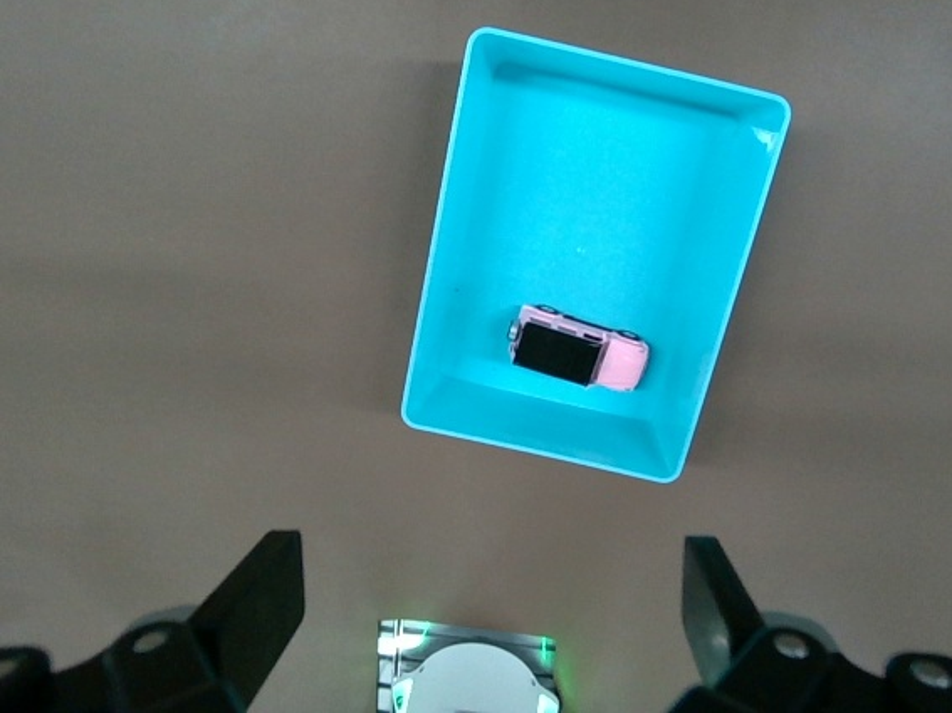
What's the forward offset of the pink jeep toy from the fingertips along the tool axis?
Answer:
40.9 centimeters
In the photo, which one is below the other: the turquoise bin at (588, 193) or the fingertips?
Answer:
the fingertips
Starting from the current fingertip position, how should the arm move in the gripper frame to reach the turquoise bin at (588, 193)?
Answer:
5.7 centimeters right / 11.7 centimeters up / 43.1 centimeters forward
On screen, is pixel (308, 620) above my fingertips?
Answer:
no
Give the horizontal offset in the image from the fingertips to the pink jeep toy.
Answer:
4.9 centimeters right
